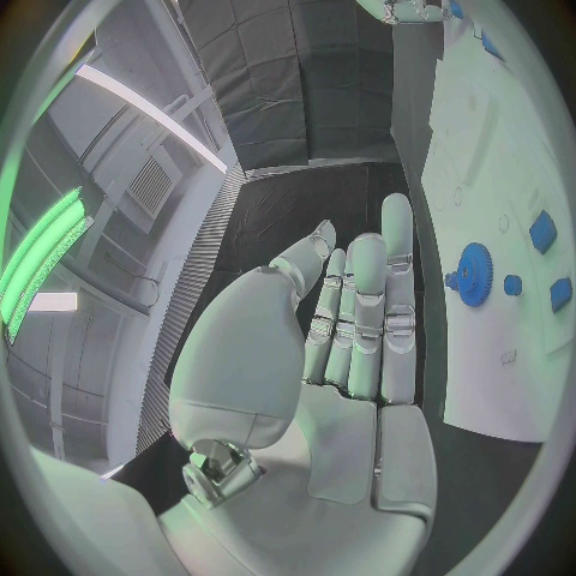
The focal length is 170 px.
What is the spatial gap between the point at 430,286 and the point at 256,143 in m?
1.44

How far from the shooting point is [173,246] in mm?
1352

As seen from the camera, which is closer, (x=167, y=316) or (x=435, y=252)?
(x=435, y=252)

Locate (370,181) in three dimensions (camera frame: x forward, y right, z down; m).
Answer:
(0.978, 0.557, -0.609)

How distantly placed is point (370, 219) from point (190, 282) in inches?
51.95

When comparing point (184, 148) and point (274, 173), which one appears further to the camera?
point (184, 148)

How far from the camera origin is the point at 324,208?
0.98m

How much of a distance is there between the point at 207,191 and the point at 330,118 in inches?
53.53

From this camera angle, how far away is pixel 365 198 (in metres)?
0.93

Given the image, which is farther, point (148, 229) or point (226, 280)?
point (148, 229)

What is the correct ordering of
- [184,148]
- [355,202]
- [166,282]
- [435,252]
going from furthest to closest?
1. [184,148]
2. [166,282]
3. [355,202]
4. [435,252]

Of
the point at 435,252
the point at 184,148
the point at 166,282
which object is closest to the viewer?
the point at 435,252

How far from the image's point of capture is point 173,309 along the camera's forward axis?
1089mm

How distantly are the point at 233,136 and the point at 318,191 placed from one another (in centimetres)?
85.0

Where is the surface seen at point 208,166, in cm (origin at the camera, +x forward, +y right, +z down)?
(173.6, -109.5, -129.1)

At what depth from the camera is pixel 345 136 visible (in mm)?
1029

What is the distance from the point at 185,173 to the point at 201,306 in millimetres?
1711

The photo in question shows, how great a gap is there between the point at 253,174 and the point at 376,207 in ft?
3.65

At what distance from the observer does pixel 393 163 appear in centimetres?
100.5

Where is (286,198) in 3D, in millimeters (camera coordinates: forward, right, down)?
(1110, -40, -527)

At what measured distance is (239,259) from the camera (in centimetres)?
102.6

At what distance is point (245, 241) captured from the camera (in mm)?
1068

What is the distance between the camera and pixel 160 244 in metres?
1.43
